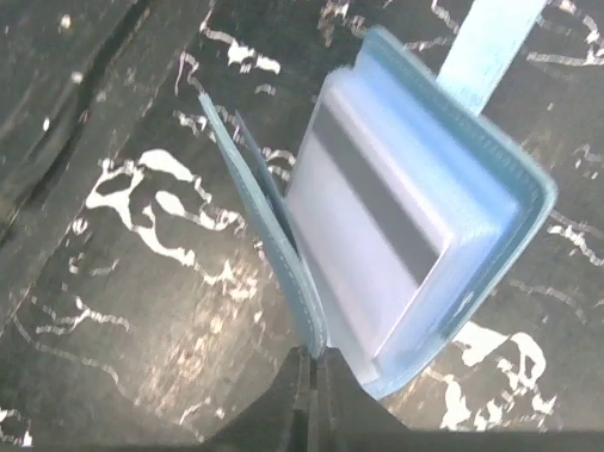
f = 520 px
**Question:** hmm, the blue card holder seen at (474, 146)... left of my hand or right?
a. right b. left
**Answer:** a.

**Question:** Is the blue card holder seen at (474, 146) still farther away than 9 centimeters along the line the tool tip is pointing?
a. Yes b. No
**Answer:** b.

